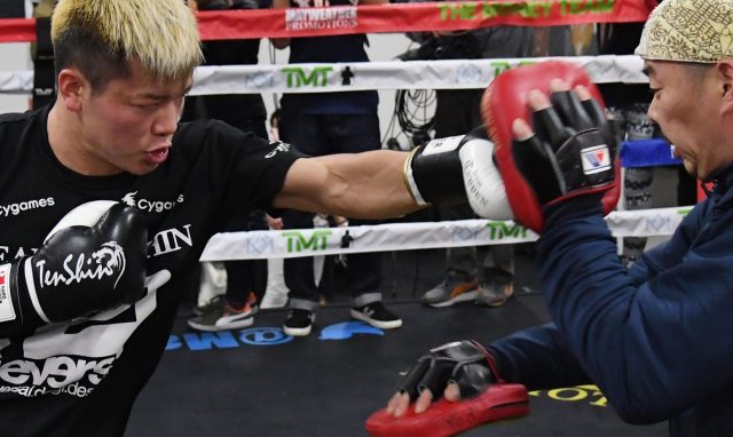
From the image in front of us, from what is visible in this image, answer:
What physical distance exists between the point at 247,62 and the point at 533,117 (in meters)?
3.44

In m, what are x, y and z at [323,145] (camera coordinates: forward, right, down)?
(4.93, -0.18, -0.31)

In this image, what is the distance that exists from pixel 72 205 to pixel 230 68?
109 inches

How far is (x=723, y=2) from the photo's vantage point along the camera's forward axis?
1507mm

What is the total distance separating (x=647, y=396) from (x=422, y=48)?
13.0 ft

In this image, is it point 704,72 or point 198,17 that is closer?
point 704,72

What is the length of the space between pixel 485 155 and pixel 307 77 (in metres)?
2.91

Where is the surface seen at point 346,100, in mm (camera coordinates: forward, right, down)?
(4847, -83, -493)

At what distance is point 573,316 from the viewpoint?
1.55 m

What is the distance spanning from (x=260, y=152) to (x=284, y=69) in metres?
2.58

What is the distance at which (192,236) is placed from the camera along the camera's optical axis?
2035mm

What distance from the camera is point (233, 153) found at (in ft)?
6.85

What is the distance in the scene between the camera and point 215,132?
209 cm

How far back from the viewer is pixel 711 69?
60.6 inches

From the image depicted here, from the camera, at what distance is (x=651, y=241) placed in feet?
21.4

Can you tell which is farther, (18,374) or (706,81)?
(18,374)

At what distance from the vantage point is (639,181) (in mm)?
5044

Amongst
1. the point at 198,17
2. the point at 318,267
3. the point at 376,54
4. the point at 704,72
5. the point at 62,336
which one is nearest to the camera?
the point at 704,72

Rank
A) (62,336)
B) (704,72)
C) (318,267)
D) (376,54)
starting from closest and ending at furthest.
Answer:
(704,72) → (62,336) → (318,267) → (376,54)

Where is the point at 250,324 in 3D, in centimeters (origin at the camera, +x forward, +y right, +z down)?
(500, -50, 46)

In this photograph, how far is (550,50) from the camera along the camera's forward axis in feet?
23.6

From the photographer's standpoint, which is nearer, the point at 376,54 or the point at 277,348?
the point at 277,348

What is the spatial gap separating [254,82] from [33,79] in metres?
0.85
